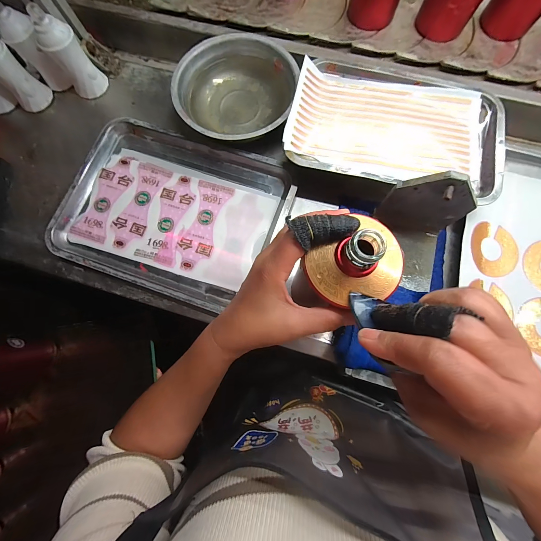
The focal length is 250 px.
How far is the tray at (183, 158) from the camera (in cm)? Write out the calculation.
Endpoints: (76, 174), (267, 244)
Physical span ~ 32.1 cm
Apparent span = sqrt((267 - 76)**2 + (244 - 174)**2) = 203 px
Depth = focal length * physical span / apparent span = 250 * 32.1 / 203 = 39.5 cm
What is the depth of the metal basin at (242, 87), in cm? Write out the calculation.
Endpoints: (171, 86), (296, 86)
Physical span ~ 20.5 cm
Apparent span = 296 - 171 = 125 px
Depth = focal length * physical span / apparent span = 250 * 20.5 / 125 = 41.0 cm
